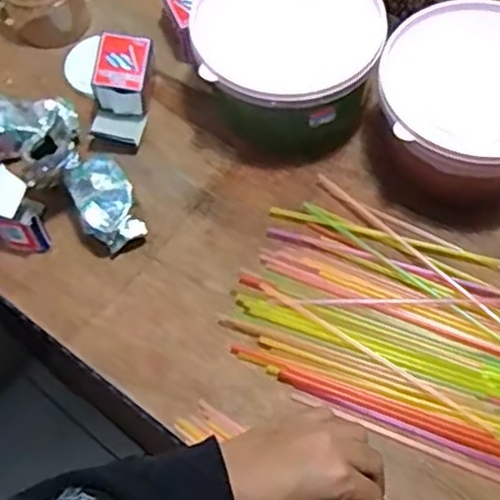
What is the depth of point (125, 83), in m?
0.69
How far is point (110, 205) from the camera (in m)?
0.64
